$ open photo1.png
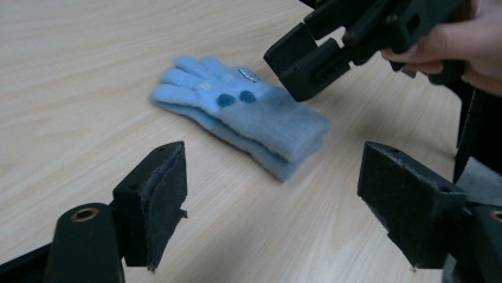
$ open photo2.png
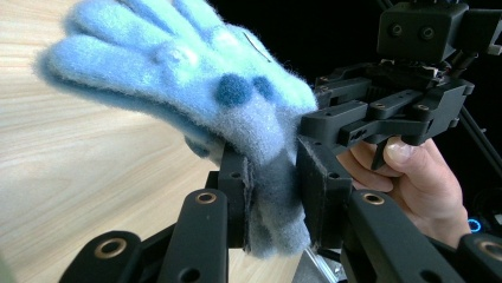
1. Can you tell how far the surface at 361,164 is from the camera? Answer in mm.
185
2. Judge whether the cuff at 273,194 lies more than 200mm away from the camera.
No
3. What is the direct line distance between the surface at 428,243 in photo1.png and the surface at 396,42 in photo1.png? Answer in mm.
108
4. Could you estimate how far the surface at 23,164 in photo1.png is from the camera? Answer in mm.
140
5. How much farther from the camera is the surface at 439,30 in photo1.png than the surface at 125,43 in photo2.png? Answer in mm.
75
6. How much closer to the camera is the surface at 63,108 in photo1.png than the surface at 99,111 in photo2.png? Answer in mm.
81
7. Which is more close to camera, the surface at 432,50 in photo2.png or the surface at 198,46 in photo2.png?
surface at 198,46 in photo2.png
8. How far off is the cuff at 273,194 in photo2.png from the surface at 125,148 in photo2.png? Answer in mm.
210
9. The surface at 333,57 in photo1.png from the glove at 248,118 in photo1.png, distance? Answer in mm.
67
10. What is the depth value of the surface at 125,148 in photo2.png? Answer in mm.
252
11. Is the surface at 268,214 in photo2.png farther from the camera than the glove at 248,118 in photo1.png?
No
